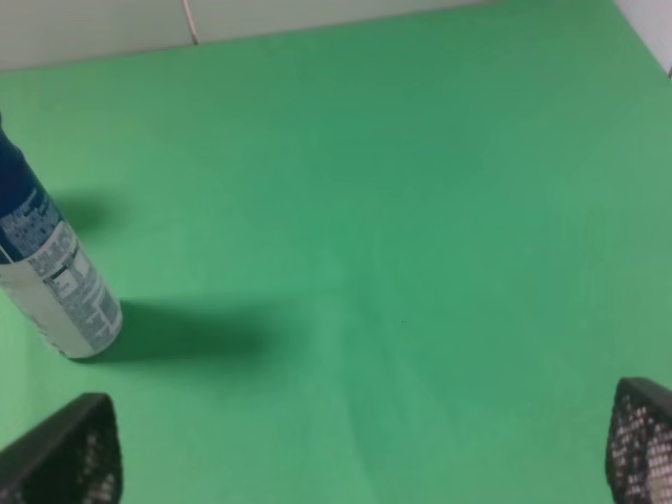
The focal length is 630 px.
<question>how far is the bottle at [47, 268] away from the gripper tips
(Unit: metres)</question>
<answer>0.280 metres</answer>
